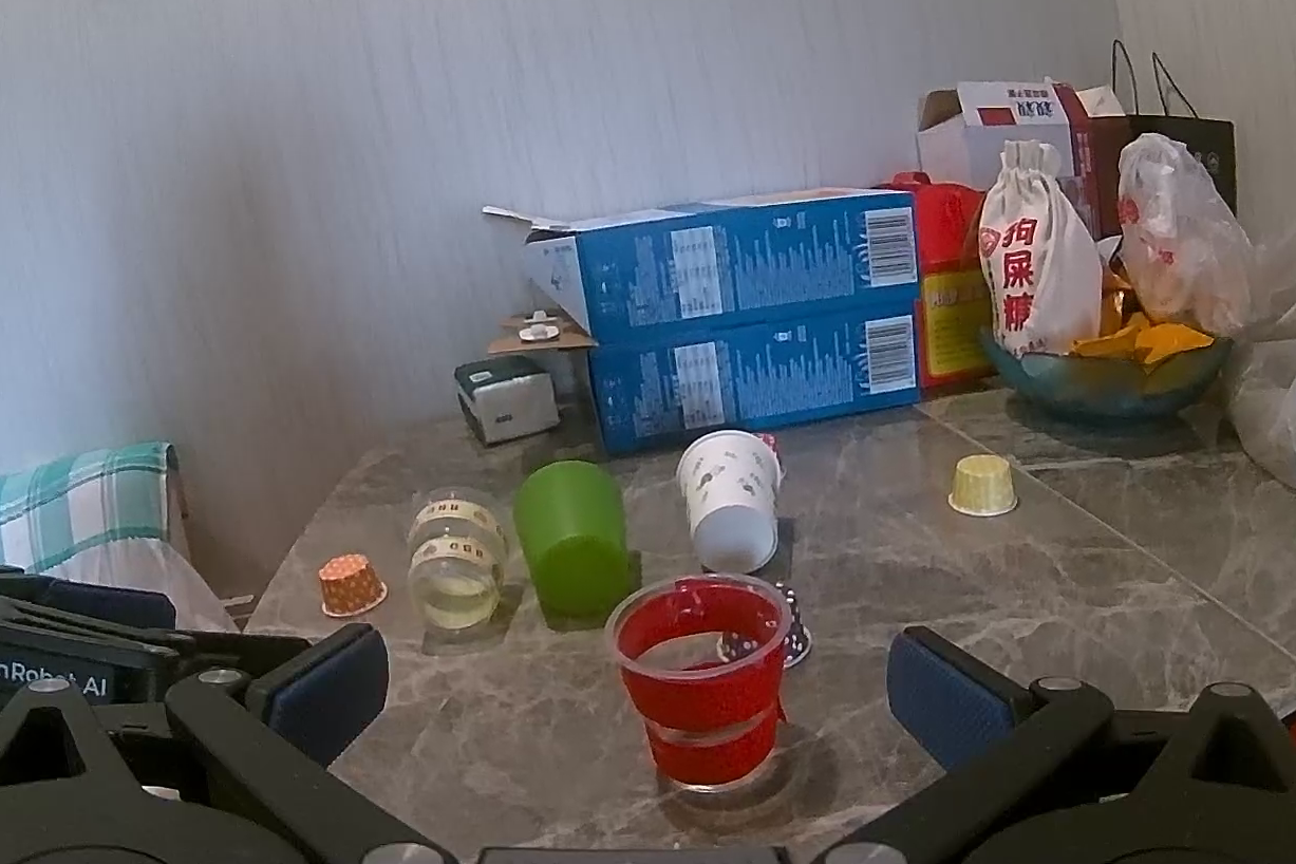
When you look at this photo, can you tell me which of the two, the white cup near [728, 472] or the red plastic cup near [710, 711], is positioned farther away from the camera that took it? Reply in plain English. Farther: the white cup
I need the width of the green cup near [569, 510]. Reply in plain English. 6.2 centimetres, roughly.
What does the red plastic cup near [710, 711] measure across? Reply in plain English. Around 6.0 centimetres, I'd say.
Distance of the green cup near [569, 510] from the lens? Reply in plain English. About 45.5 centimetres from the camera.
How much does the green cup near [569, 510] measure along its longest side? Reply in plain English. Somewhere around 9.8 centimetres.
